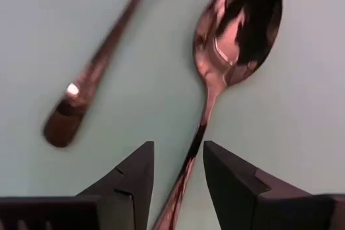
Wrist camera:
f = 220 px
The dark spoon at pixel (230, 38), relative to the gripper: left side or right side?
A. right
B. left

A

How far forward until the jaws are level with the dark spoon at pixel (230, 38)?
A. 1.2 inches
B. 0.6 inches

B

